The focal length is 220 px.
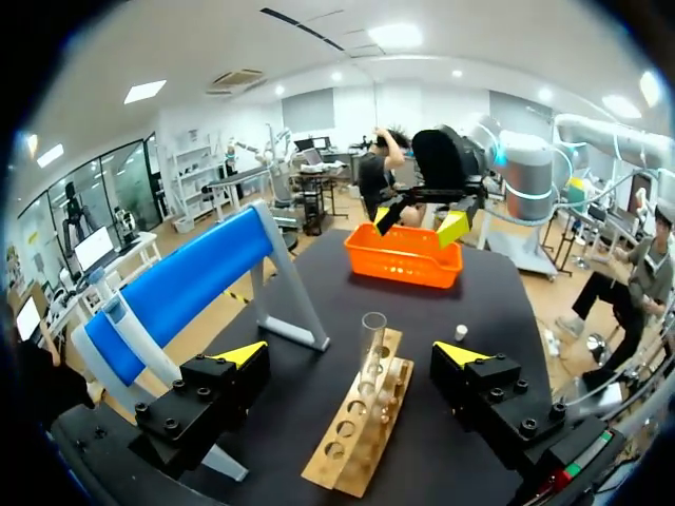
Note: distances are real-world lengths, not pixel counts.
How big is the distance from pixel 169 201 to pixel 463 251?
5042 millimetres

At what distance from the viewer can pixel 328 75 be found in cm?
324.3

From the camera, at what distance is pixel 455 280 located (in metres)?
0.55

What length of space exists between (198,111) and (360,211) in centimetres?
404.5

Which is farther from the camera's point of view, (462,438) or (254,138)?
(254,138)

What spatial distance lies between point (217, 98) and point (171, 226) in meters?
3.00

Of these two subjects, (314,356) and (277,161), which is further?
(277,161)

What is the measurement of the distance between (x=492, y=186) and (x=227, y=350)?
197.8 cm

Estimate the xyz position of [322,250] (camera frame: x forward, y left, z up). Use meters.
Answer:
(0.717, 0.084, 0.044)

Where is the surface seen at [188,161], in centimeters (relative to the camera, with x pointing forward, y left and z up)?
(327.6, 319.6, 204.2)

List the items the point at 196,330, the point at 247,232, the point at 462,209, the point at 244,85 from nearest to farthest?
the point at 462,209 < the point at 247,232 < the point at 196,330 < the point at 244,85

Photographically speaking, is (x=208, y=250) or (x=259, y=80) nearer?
(x=208, y=250)

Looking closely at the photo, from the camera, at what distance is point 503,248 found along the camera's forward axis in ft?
6.45

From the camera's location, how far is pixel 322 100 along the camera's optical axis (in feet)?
15.10

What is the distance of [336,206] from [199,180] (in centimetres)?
289.7

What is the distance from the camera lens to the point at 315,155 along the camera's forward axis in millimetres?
2506

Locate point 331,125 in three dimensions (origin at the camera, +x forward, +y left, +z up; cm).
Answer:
(491.5, 42.6, 351.3)

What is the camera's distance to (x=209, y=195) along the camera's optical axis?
2.94 metres

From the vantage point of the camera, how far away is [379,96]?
4.06 meters

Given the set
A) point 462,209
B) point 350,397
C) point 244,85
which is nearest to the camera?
point 462,209

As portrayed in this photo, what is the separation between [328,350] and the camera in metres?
0.40

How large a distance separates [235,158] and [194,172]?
171.0 cm

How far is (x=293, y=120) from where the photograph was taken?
515.3 cm
